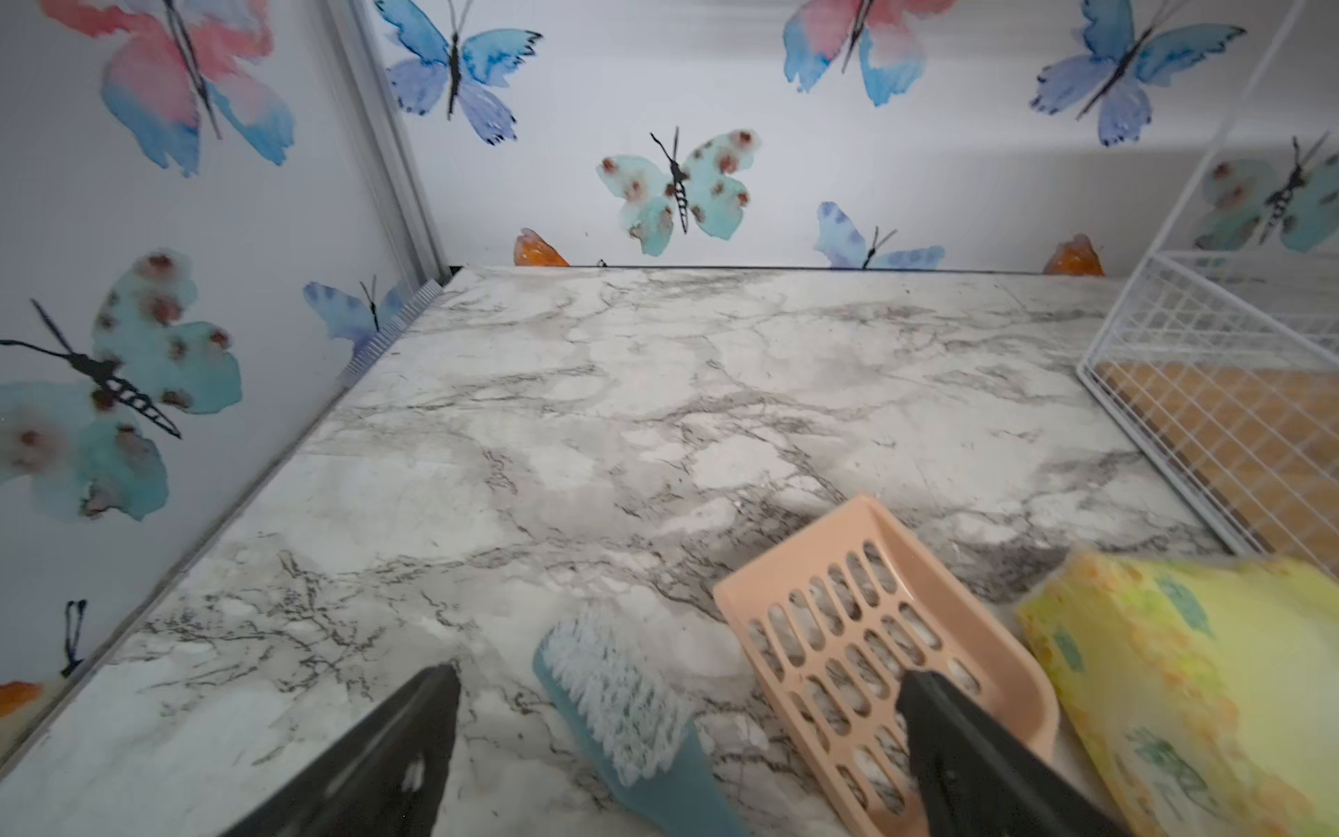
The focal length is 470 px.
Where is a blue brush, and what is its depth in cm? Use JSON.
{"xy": [616, 688], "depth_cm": 17.4}
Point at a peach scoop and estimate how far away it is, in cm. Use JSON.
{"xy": [854, 624], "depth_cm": 19.2}
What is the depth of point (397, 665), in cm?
19.2
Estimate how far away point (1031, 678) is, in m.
0.168
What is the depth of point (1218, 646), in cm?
14.6
